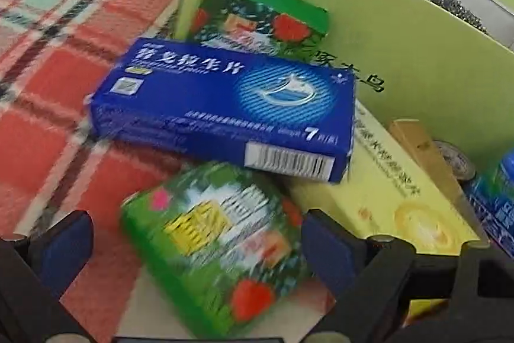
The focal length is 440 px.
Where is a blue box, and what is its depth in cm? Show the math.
Location: (269, 113)
Endpoints: (102, 83), (352, 128)
Span in the image = sqrt((352 - 102)**2 + (128 - 83)**2) = 254 px
True span ~ 10.7 cm
Depth = focal length * true span / span in the image = 440 * 10.7 / 254 = 18.5 cm
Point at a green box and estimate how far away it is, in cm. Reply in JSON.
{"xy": [480, 92], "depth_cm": 20.6}
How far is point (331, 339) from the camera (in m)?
0.06
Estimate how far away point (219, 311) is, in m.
0.14
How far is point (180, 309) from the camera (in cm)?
14.6
